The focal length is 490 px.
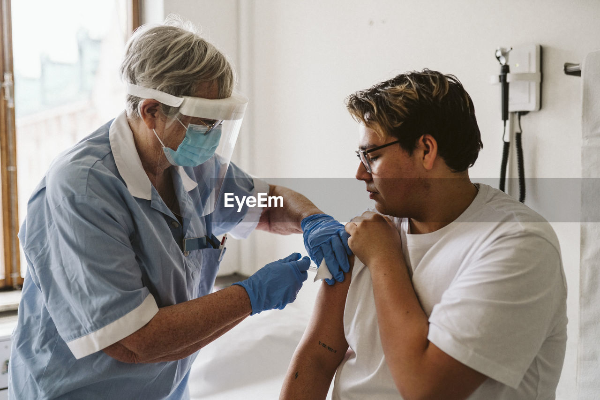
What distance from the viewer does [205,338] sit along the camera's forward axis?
4.08 ft

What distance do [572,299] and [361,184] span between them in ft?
3.34

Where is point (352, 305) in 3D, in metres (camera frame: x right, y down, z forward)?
(0.13, 0.26, 1.21)

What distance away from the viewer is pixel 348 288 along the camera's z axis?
1.25 m

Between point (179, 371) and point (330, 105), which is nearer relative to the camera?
point (179, 371)

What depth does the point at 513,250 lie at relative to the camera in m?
0.94

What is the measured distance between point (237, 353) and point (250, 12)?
6.36ft

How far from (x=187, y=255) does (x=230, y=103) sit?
0.46 metres

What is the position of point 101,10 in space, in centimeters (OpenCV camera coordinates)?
(-110, -105, 271)

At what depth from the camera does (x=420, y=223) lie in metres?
1.21

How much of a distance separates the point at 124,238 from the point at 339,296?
557 mm

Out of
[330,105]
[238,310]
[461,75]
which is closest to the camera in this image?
[238,310]

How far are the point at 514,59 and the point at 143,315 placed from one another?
1.33m

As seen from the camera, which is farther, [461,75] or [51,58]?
[51,58]

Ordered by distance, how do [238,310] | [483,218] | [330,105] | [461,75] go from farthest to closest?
[330,105]
[461,75]
[238,310]
[483,218]

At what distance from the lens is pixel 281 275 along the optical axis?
1356 mm

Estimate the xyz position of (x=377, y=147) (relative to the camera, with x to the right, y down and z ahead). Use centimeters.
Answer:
(18, -12, 115)

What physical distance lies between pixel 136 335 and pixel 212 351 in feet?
3.16

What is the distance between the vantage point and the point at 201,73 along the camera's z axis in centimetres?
125

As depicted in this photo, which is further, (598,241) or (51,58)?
(51,58)

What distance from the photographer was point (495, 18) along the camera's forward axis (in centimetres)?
165

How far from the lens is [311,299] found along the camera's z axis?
2555 mm

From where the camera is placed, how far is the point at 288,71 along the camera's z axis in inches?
105
